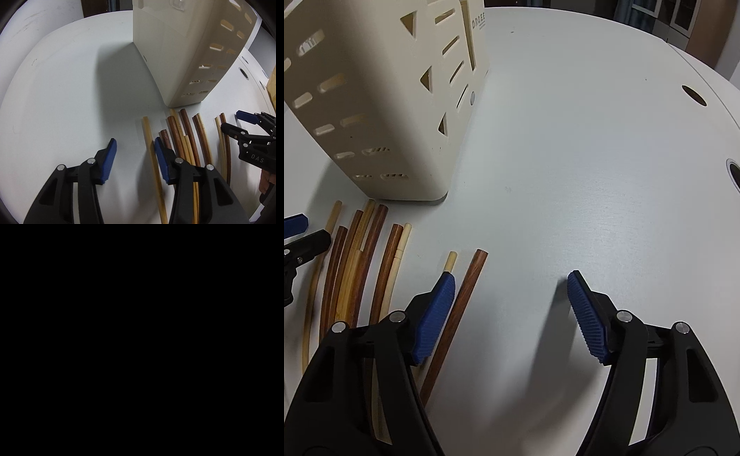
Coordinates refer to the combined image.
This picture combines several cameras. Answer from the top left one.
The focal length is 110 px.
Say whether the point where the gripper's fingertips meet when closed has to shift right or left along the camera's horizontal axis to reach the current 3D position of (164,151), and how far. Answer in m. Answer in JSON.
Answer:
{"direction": "right", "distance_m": 0.025}

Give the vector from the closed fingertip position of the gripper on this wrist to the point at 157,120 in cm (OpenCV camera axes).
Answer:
(2.6, -2.9, 0.4)

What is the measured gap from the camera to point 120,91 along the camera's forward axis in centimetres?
14.8

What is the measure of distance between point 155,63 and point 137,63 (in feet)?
0.169

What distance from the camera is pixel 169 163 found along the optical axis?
0.072 m

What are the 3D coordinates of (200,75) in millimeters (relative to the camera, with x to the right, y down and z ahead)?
(60, -38, 81)

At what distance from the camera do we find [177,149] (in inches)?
4.59

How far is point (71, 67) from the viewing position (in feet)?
0.544

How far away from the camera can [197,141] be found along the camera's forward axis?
0.407ft

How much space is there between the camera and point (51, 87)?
0.150 meters

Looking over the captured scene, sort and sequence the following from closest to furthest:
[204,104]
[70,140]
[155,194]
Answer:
[155,194] < [70,140] < [204,104]

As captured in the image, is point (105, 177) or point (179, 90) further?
point (179, 90)

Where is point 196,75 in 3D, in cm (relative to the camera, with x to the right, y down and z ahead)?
(5.5, -3.6, 8.0)

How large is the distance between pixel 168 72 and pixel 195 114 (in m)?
0.074

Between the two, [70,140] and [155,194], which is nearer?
[155,194]

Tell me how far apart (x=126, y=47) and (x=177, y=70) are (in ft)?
0.508

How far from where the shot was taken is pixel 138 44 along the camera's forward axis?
6.58 inches

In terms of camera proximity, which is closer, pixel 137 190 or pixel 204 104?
pixel 137 190

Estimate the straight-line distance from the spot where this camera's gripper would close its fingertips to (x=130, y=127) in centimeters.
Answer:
2.2

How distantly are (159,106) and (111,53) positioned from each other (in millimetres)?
142

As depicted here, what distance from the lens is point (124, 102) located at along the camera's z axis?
143mm

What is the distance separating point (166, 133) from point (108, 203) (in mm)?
117

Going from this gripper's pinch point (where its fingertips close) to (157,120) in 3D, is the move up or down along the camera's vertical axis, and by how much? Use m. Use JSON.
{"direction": "up", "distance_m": 0.029}

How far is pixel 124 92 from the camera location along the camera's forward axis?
14.8cm

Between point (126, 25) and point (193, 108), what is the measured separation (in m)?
0.299

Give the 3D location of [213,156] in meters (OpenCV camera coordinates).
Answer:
(0.110, 0.059, 0.115)

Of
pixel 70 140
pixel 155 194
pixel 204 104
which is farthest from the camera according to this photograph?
pixel 204 104
